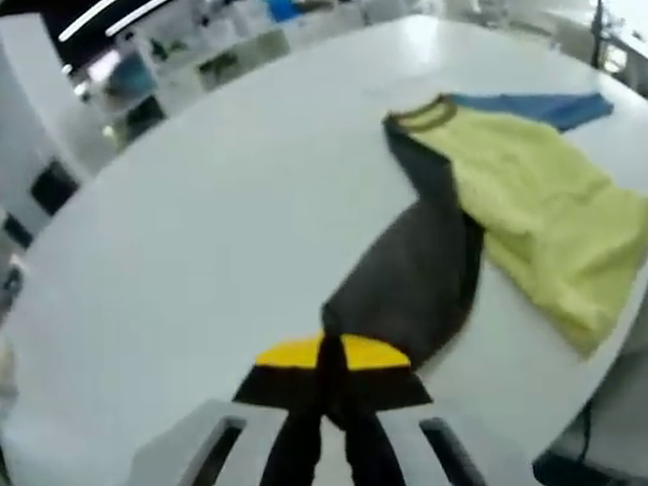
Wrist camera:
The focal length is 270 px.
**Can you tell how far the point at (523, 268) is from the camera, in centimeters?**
20.8 cm

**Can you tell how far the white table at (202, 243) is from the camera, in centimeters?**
36.3 cm

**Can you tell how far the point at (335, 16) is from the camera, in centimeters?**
177.8 cm

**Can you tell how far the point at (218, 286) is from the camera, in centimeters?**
31.1 cm

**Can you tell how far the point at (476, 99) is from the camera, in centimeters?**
39.2 cm

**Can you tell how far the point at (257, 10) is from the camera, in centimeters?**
162.4 cm

